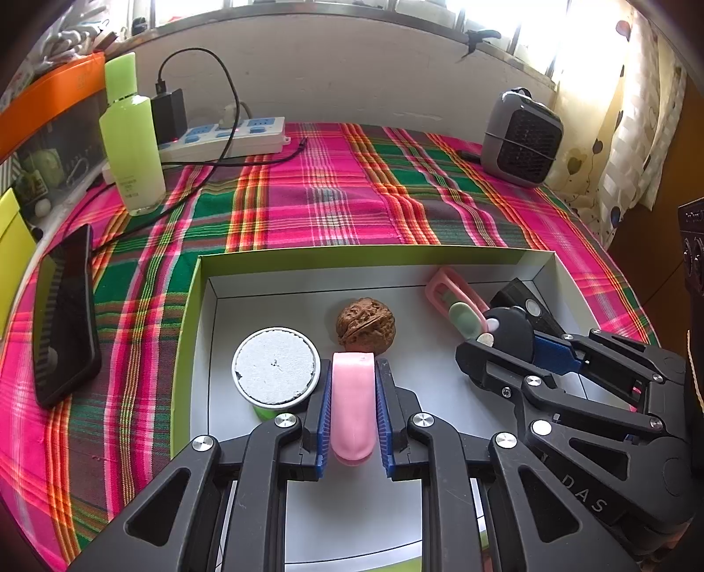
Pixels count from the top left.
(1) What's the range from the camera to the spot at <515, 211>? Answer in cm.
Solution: 26.4
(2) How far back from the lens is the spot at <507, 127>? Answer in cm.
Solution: 25.2
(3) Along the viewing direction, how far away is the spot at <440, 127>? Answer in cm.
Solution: 45.4
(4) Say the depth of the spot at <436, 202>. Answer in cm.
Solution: 23.4
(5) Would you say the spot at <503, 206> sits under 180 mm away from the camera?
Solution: No.
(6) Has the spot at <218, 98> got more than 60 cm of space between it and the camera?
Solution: No.
